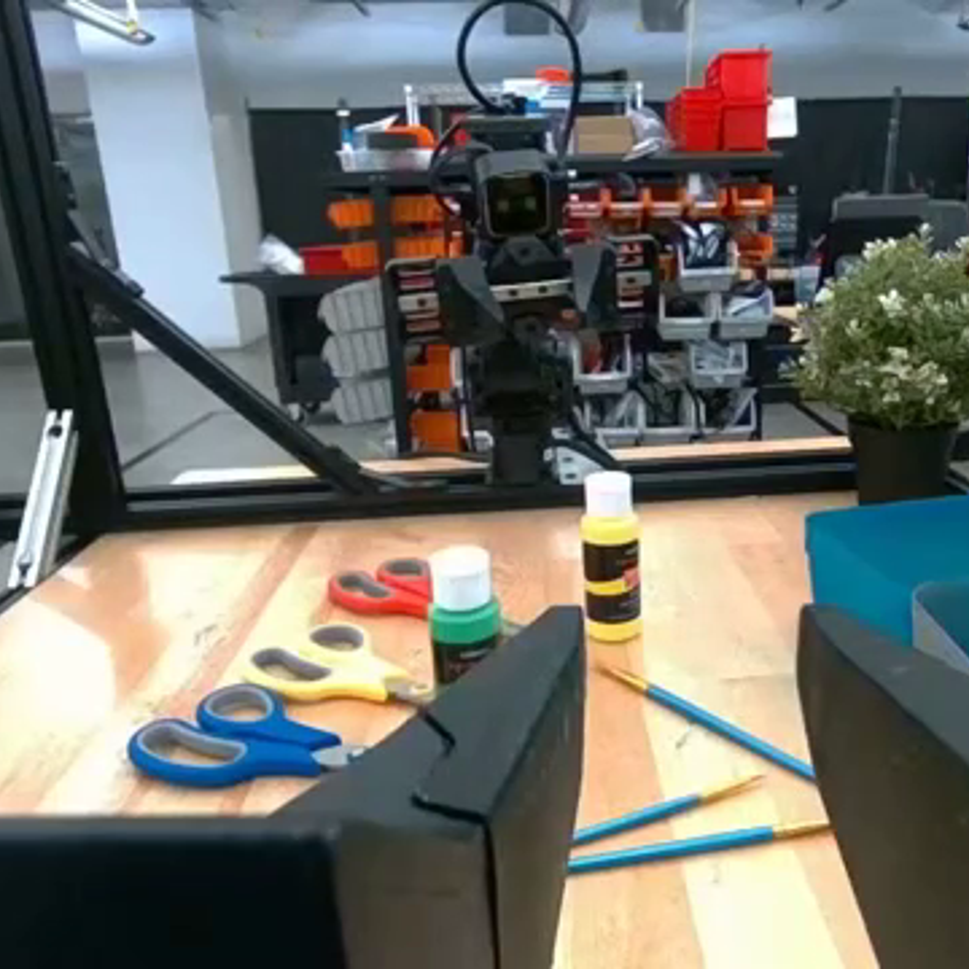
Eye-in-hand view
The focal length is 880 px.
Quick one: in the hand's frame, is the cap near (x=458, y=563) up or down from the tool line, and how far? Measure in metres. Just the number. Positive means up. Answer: -0.112
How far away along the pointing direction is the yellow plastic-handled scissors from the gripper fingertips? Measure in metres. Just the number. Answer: 0.326
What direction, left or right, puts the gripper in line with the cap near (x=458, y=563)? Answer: left
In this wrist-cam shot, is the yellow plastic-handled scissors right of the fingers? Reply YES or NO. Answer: NO
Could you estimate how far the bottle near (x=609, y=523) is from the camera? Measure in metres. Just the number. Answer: 0.497
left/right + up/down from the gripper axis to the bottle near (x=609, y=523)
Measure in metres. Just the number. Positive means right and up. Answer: (-0.009, -0.135)
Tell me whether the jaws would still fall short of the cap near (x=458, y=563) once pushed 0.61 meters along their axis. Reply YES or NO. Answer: NO
